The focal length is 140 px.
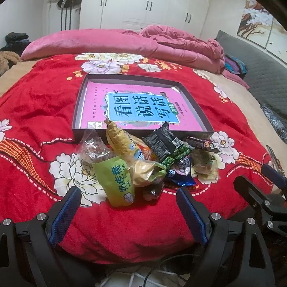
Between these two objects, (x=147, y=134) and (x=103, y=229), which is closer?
(x=103, y=229)

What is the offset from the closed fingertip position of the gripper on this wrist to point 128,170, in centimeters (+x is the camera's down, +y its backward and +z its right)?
(-0.8, -4.4, -0.5)

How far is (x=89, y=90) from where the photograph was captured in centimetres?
32.4

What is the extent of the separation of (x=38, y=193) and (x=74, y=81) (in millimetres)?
337

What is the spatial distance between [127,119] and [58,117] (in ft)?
0.509

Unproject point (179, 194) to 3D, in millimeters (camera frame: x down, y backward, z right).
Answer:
(43, -108, 31)

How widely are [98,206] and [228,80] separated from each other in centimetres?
136.2

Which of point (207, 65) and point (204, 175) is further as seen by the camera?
point (207, 65)

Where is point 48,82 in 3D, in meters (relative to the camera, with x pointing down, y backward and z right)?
(-0.196, -0.318, -0.285)

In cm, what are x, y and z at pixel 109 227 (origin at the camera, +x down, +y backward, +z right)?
(11.6, -15.9, -4.5)

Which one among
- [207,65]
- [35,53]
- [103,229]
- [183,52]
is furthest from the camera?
[207,65]

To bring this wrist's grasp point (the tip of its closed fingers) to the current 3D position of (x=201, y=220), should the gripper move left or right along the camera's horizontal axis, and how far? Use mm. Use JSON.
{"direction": "right", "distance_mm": 50}

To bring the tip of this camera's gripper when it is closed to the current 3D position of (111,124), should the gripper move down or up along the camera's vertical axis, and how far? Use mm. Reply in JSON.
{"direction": "up", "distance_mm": 69}

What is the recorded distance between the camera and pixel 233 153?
0.296m

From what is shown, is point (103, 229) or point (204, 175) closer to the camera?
point (103, 229)

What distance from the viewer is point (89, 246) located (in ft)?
0.470

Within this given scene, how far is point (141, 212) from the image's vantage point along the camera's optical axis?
182 mm

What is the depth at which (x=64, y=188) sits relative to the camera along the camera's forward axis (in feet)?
0.524

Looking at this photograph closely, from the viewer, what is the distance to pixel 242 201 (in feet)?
0.749

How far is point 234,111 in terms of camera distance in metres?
0.449

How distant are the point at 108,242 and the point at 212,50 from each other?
123.4 centimetres

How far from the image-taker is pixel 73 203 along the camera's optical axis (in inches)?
3.51

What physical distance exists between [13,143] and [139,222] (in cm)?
27.1

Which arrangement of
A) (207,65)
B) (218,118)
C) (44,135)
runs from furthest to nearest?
(207,65) → (218,118) → (44,135)

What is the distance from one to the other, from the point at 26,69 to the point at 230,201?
87.1 centimetres

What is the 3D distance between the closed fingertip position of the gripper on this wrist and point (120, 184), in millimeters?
40

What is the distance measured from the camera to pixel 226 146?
0.301 metres
